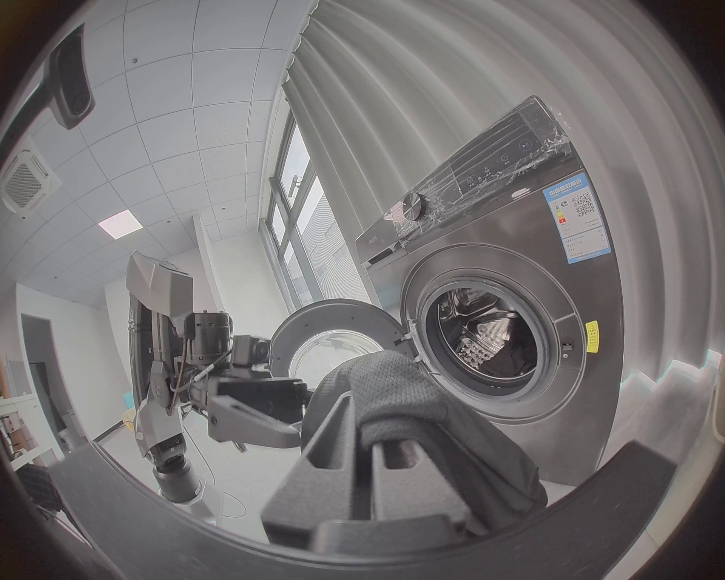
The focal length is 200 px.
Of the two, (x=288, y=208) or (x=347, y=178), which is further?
(x=288, y=208)

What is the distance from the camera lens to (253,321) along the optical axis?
348.6 cm

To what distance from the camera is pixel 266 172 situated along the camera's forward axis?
8.440 ft

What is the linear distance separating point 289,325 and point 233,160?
9.223 ft

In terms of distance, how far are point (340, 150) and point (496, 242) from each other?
3.891 ft

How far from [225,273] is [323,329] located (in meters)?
3.942

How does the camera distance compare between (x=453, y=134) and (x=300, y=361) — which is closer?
(x=300, y=361)

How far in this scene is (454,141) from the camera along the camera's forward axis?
64.8cm

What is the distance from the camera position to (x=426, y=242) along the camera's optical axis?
1.315 feet

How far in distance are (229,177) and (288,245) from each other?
1.486m

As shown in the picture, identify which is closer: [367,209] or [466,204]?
[466,204]

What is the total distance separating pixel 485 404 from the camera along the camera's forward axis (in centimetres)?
40.6

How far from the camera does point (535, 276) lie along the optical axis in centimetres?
24.7

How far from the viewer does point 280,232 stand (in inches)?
135.38

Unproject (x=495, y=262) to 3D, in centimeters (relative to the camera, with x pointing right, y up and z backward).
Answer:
(22.9, 4.6, -29.9)

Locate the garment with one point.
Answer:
(412, 390)

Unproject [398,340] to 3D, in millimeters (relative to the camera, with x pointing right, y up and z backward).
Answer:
(99, -143, -537)

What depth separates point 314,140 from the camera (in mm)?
1226
